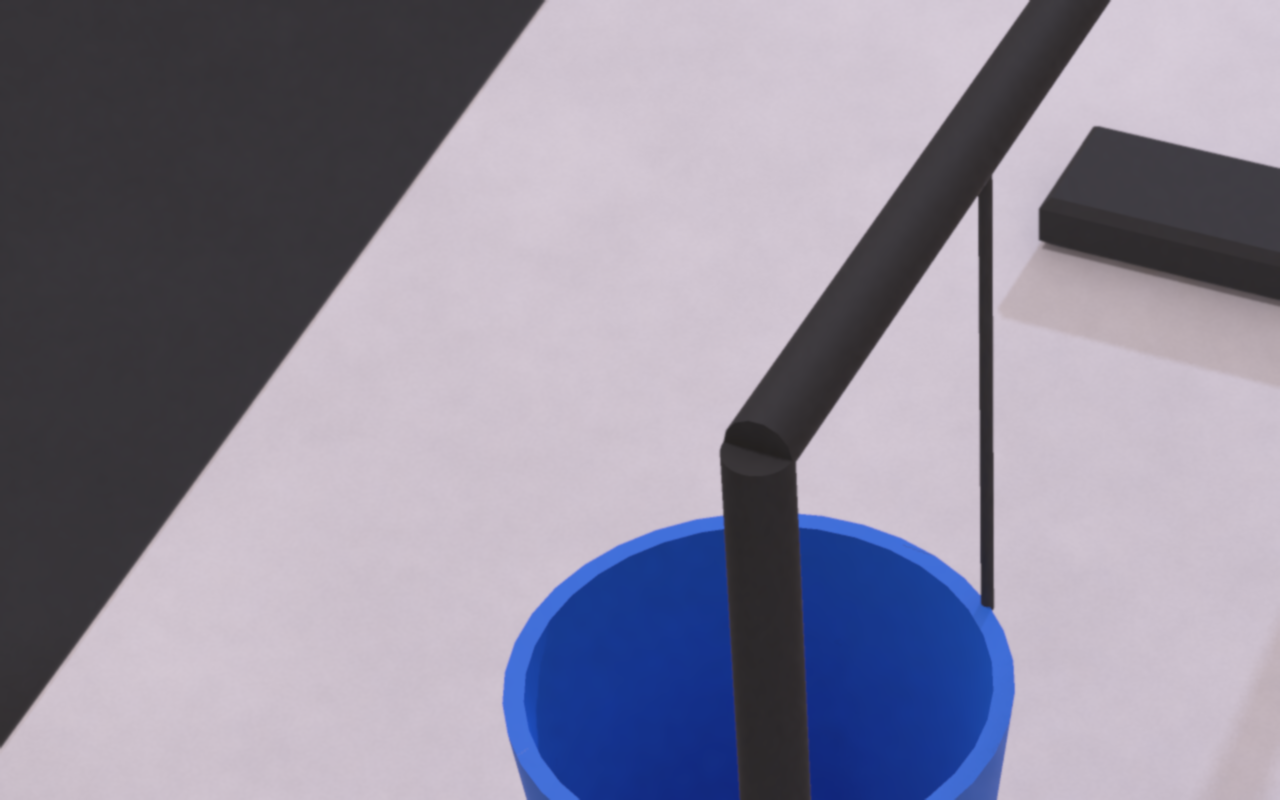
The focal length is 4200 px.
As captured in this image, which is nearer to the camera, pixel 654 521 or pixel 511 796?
pixel 511 796

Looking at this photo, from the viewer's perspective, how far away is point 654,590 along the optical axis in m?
0.613

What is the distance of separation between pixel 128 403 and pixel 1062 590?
1217 millimetres

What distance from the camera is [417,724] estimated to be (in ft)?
2.473

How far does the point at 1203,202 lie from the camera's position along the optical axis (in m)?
0.839

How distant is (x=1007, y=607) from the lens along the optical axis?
2.522 feet

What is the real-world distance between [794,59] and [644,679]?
0.309m

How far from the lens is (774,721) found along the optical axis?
51.7cm

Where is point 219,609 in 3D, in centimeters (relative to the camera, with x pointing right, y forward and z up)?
(-7.8, 78.0, -3.9)

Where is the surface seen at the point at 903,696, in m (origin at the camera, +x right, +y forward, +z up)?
(0.039, 0.617, -0.044)

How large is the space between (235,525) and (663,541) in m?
0.205

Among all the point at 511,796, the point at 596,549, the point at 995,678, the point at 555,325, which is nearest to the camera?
the point at 995,678

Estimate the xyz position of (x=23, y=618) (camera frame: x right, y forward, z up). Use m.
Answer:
(-0.269, 1.837, -0.095)

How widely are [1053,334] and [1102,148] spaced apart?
48mm

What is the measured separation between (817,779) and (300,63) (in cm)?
154.4

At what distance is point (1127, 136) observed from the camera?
0.857 meters

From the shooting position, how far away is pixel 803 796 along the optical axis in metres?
0.528

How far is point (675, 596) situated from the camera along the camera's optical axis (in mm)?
615

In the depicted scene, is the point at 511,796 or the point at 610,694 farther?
the point at 511,796

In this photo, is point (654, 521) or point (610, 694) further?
point (654, 521)

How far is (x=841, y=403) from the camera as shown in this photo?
32.12 inches

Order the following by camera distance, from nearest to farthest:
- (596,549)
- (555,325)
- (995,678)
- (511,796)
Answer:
(995,678) → (511,796) → (596,549) → (555,325)

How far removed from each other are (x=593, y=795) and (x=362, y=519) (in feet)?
0.617
